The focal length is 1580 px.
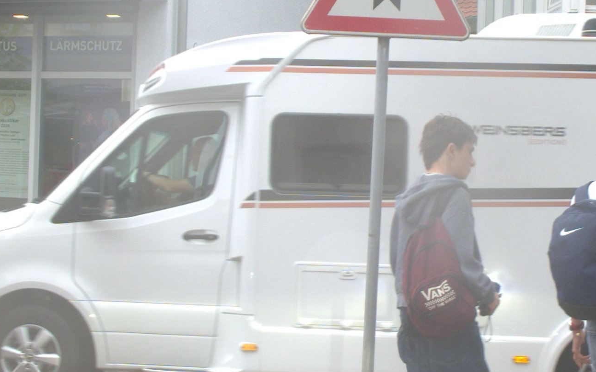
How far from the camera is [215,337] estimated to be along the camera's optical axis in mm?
10708

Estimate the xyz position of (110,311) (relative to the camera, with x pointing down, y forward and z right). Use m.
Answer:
(0.87, 10.86, -1.29)

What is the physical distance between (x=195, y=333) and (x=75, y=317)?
0.83m

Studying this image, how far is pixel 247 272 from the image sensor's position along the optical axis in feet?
35.1

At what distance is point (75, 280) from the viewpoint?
1080 centimetres

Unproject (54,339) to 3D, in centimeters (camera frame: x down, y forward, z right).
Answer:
(105, 1080, -167)

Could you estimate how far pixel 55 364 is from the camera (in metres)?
10.8

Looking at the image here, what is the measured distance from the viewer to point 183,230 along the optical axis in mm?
10766

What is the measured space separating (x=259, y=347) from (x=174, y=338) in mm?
577

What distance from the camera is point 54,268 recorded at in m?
10.8

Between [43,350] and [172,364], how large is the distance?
885 mm

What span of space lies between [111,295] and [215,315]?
73 centimetres

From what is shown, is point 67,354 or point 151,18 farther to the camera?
point 151,18

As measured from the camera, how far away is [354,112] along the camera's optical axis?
1054 centimetres

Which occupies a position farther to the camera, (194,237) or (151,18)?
(151,18)

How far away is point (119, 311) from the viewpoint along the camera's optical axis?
10.7m

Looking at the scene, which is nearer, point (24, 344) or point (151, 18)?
point (24, 344)

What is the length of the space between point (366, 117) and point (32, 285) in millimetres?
2574

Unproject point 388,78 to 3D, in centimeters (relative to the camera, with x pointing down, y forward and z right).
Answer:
(-71, 1052, 60)

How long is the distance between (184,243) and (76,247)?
2.49ft

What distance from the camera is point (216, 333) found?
10659 millimetres
